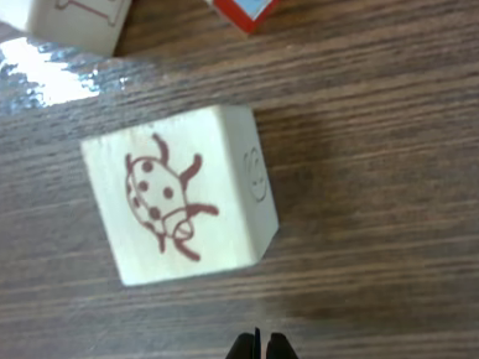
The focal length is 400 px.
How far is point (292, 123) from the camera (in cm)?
9.7
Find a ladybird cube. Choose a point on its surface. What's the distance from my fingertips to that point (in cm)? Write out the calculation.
Where the fingertips would meet: at (261, 352), depth ≈ 9.5 cm
Ladybird cube: at (176, 168), depth ≈ 7.2 cm
Forward = object depth - fingertip depth = 7.2 - 9.5 = -2.3 cm
Right of the fingertips ≈ -1.5 cm
Down from the fingertips ≈ -4.1 cm
Straight-line distance = sqrt(forward^2 + right^2 + down^2) = sqrt((-2.3)^2 + (-1.5)^2 + (-4.1)^2) = 4.9 cm
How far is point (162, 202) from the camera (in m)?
0.075
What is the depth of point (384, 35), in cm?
9.0
